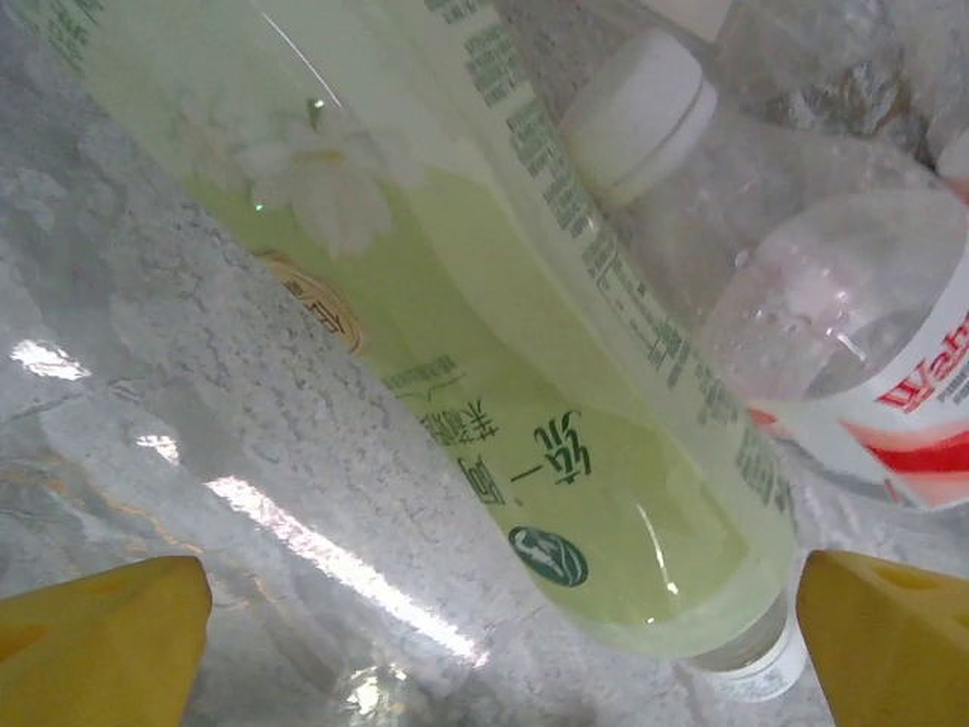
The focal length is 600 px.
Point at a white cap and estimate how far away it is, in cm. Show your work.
Position in the image: (644, 114)
Edge pixels: (598, 69), (680, 166)
Size in pixels = √((680 - 598)² + (166 - 69)²) = 127 px
Physical size ≈ 2.5 cm
Distance = focal length × physical size / size in pixels = 600 × 2.5 / 127 = 11.8 cm
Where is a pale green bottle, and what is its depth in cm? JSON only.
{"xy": [500, 379], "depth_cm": 9.5}
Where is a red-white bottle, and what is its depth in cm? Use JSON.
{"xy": [863, 356], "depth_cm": 11.9}
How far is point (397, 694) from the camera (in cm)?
17.0
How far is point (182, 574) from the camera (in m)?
0.087
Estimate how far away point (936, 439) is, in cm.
12.3
